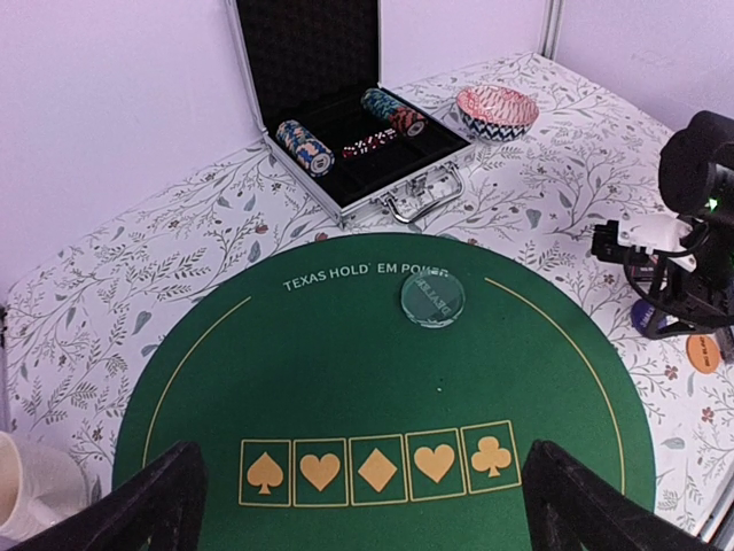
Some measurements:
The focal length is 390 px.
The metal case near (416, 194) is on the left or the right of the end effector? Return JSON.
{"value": "right"}
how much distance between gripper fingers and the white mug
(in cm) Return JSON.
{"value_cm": 33.6}
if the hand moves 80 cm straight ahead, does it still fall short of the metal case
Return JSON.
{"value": false}
